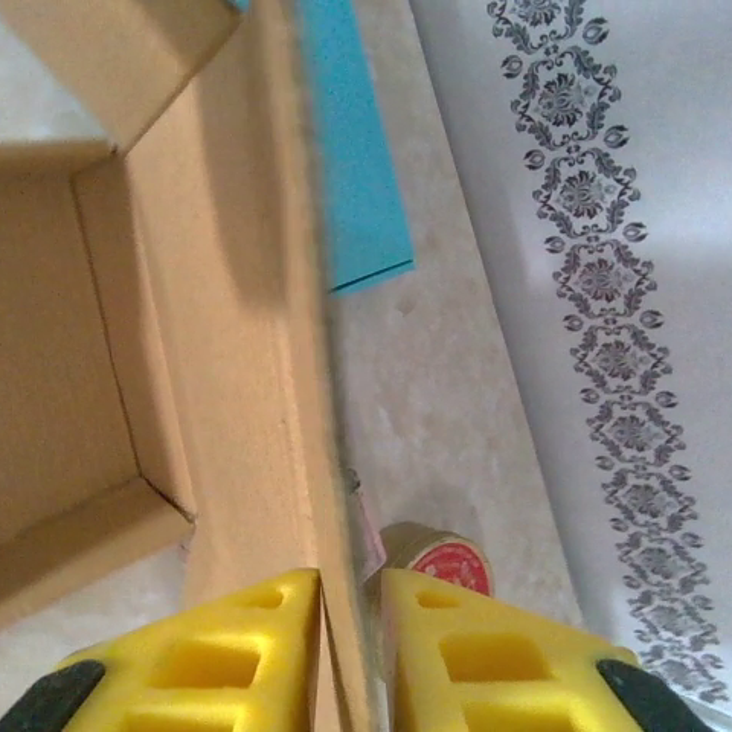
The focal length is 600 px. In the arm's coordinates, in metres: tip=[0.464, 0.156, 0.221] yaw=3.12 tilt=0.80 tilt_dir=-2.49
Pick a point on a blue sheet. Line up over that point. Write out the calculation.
Blue sheet: pixel (349, 168)
Going straight down, the gripper lands at: (49, 464)
Gap right in the image ~ 0.139 m
Gap up in the image ~ 0.145 m
Image right, in the arm's axes = (cos(yaw), sin(yaw)) = (cos(3.12), sin(3.12)) = (-1.000, 0.022)
Image up, in the arm's axes = (-sin(yaw), cos(yaw)) = (-0.022, -1.000)
Move = gap right * image right + gap up * image up = 0.139 * (-1.000, 0.022) + 0.145 * (-0.022, -1.000) = (-0.142, -0.142) m
Target = tip + move = (0.464, 0.156) + (-0.142, -0.142) = (0.322, 0.014) m
Length of the move = sqrt((-0.142)**2 + (-0.142)**2) = 0.201 m
Lined up already (within 0.02 m)? 0.201 >= 0.02, so no
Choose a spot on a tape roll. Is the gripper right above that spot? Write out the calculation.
Tape roll: pixel (438, 557)
Going straight down, the gripper lands at: (49, 464)
Gap right in the image ~ 0.208 m
Gap up in the image ~ -0.072 m
Image right, in the arm's axes = (cos(yaw), sin(yaw)) = (cos(3.12), sin(3.12)) = (-1.000, 0.022)
Image up, in the arm's axes = (-sin(yaw), cos(yaw)) = (-0.022, -1.000)
Move = gap right * image right + gap up * image up = 0.208 * (-1.000, 0.022) + (-0.072) * (-0.022, -1.000) = (-0.206, 0.077) m
Target = tip + move = (0.464, 0.156) + (-0.206, 0.077) = (0.258, 0.233) m
Length of the move = sqrt((-0.206)**2 + 0.077**2) = 0.220 m
Lined up (within 0.02 m)? 0.220 >= 0.02, so no
